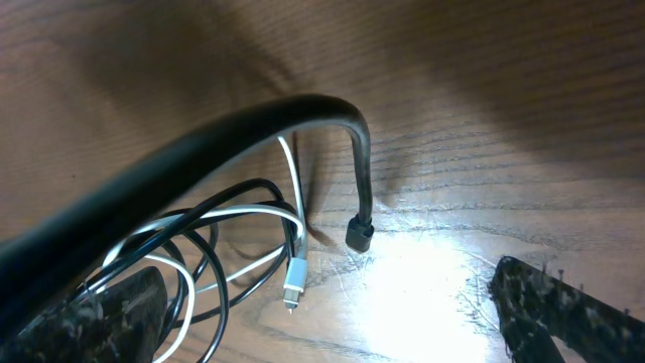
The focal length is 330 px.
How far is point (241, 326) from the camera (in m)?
0.232
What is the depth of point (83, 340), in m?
0.062
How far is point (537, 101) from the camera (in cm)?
13.2
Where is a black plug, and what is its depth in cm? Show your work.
Pixel: (359, 231)
Endpoints: (347, 230), (371, 237)
Span in the image = √((371 - 347)² + (237 - 230)²) = 25 px
Actual span ≈ 1.3 cm
Depth = focal length · actual span / span in the image = 330 · 1.3 / 25 = 17.2 cm
